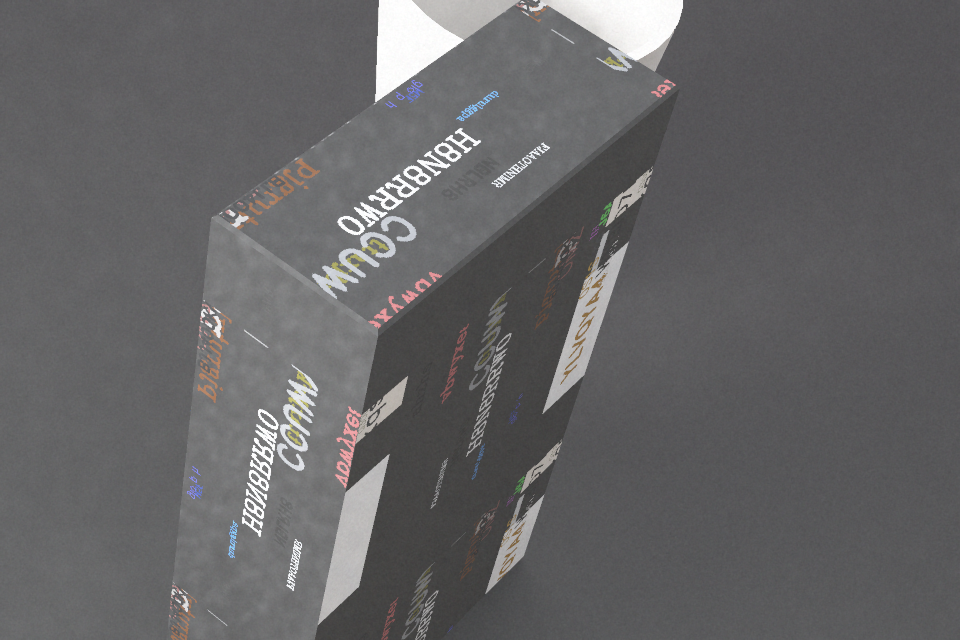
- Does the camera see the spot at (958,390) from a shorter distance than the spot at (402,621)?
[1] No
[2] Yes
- [1] No
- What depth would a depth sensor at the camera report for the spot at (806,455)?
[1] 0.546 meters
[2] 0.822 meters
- [1] 0.546 meters
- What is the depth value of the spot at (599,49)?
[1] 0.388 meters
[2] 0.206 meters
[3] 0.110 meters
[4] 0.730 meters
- [1] 0.388 meters
